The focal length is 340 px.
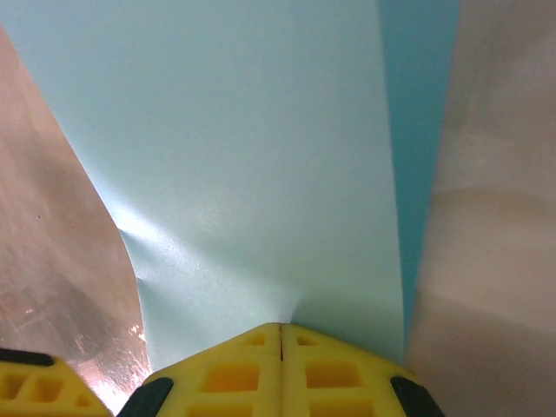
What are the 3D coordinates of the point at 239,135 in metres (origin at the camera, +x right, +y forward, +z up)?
(-0.009, 0.082, 0.018)

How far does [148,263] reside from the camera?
0.124 m

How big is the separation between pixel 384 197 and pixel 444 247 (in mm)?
14

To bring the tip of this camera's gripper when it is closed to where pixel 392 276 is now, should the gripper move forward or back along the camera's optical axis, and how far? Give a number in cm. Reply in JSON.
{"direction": "back", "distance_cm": 2.3}

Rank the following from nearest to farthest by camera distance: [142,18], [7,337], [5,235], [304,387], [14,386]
1. [304,387]
2. [142,18]
3. [14,386]
4. [5,235]
5. [7,337]

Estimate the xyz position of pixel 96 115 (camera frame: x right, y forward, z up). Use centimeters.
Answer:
(-6.2, 11.7, 3.3)

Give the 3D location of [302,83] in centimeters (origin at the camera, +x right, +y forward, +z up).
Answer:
(0.5, 6.8, 2.6)

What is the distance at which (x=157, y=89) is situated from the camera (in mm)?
94

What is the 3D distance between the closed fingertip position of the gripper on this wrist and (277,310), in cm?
0.9

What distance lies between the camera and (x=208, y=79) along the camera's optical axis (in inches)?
3.23

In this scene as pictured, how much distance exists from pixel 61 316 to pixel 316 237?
0.187 meters

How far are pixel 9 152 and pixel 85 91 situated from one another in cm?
9.4

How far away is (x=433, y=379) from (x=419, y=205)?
38 mm

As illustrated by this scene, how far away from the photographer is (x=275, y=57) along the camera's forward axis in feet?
0.230

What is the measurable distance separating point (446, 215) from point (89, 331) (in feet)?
0.602

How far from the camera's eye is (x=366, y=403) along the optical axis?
58 mm

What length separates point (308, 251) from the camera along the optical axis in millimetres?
80

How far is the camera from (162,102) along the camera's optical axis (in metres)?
0.094

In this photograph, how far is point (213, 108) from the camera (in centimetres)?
8.4

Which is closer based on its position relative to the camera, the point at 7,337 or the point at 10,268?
the point at 10,268

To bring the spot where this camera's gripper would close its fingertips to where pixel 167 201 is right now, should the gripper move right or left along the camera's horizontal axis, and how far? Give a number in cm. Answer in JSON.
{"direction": "left", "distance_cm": 3.5}

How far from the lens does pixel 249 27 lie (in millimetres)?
71

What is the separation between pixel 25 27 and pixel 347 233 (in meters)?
0.145

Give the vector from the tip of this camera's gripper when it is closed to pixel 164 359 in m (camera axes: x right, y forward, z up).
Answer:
(-0.046, 0.043, -0.024)

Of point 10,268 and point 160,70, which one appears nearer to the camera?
point 160,70

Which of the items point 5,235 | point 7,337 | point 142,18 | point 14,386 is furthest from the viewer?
point 7,337

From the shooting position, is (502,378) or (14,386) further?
(14,386)
